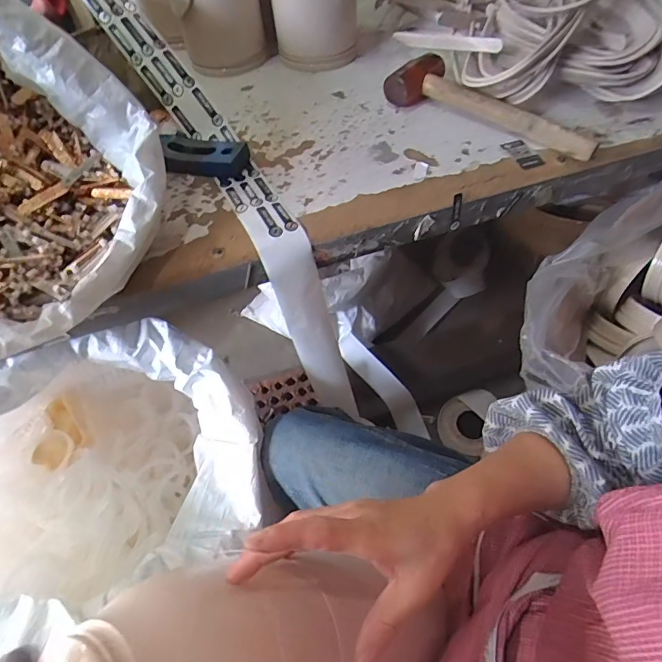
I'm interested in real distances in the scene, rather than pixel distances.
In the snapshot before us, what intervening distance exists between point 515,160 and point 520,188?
45 mm

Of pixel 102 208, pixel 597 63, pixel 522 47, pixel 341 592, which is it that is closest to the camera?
pixel 341 592

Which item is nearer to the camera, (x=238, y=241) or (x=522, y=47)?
(x=238, y=241)

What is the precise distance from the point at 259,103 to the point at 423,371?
0.649m

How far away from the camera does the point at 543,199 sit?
59.0 centimetres

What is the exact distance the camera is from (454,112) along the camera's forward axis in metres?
0.620

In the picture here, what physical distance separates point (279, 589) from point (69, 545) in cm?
32.5

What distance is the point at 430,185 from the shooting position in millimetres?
548

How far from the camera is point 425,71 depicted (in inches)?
25.46

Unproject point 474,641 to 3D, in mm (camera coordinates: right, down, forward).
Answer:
(117, 254, 367)

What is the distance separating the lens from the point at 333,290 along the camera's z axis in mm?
1039

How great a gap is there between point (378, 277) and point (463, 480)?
0.796 meters

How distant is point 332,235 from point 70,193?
284mm

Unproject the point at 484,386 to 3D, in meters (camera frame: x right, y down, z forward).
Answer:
(0.344, 0.124, 1.004)

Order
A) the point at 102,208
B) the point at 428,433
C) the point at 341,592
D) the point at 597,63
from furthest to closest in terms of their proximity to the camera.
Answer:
1. the point at 428,433
2. the point at 597,63
3. the point at 102,208
4. the point at 341,592

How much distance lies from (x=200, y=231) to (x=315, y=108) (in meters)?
0.300

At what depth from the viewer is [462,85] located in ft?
2.006

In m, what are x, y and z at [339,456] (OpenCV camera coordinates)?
(0.010, 0.139, 0.496)

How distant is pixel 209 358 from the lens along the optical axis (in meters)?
0.544

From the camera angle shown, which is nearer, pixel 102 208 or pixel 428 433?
pixel 102 208

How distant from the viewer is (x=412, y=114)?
0.638m

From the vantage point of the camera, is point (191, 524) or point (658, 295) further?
point (658, 295)

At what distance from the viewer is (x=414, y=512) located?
0.959ft
